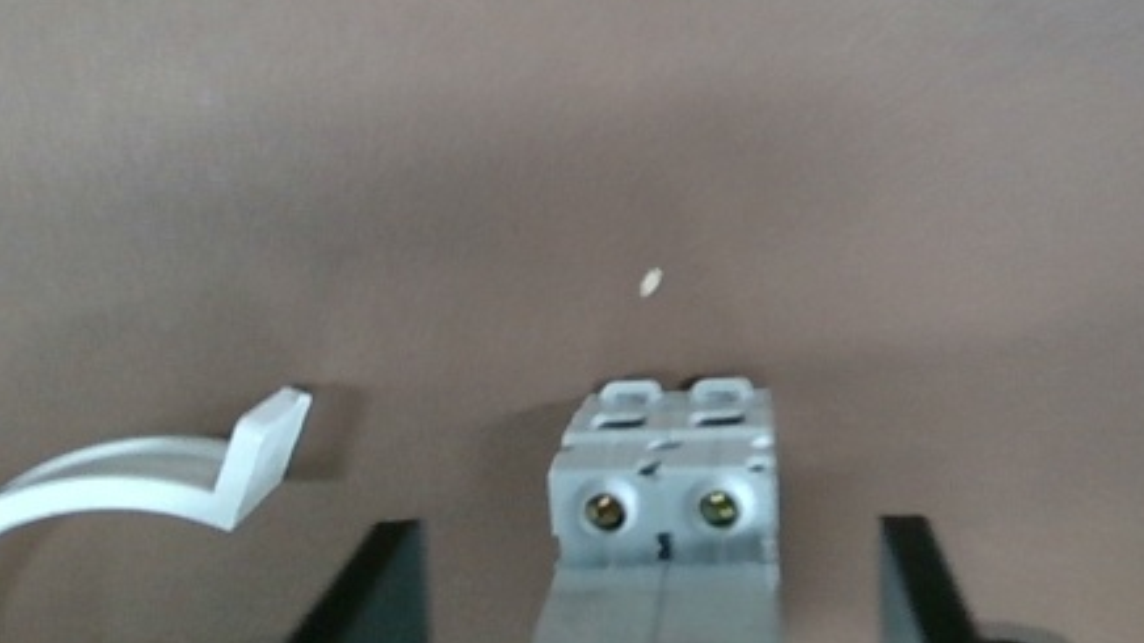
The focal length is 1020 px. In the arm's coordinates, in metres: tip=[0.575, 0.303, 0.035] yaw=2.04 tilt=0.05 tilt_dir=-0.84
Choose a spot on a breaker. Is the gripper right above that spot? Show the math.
Breaker: pixel (659, 528)
Spot straight below the gripper: (650, 554)
Offset right in the picture ≈ 0.003 m
Offset up in the picture ≈ 0.005 m
Picture right, in the arm's axes = (cos(yaw), sin(yaw)) = (cos(2.04), sin(2.04)) = (-0.452, 0.892)
Picture up, in the arm's axes = (-sin(yaw), cos(yaw)) = (-0.892, -0.452)
Move = offset right · picture right + offset up · picture up = 0.003 · (-0.452, 0.892) + 0.005 · (-0.892, -0.452) = (-0.006, 0.000) m
Target = tip + move = (0.575, 0.303) + (-0.006, 0.000) = (0.569, 0.303) m
Length of the move = √((-0.006)² + 0.000²) = 0.006 m
Lined up (within 0.02 m)? 0.006 < 0.02, so yes
